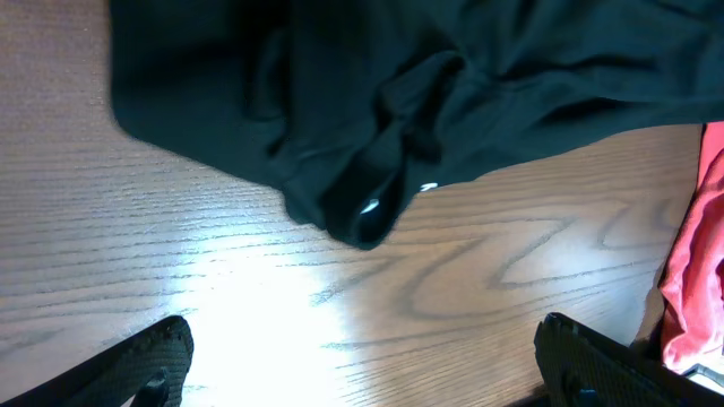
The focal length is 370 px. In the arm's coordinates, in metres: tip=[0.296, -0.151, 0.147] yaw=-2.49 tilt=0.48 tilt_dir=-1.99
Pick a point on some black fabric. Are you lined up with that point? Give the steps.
Black fabric: pixel (351, 101)
Spot straight below the gripper: (261, 204)
Error right in the picture ≈ 0.058 m
Error up in the picture ≈ 0.064 m
Picture right, in the arm's axes = (cos(yaw), sin(yaw)) = (cos(-2.49), sin(-2.49)) = (-0.795, -0.606)
Picture up, in the arm's axes = (-sin(yaw), cos(yaw)) = (0.606, -0.795)
Move = error right × picture right + error up × picture up = 0.058 × (-0.795, -0.606) + 0.064 × (0.606, -0.795) = (-0.007, -0.086) m
New position = tip + move = (0.296, -0.151) + (-0.007, -0.086) = (0.289, -0.237) m
Distance to move = √((-0.007)² + (-0.086)²) = 0.086 m
Lined up (within 0.02 m)? 0.086 ≥ 0.02, so no
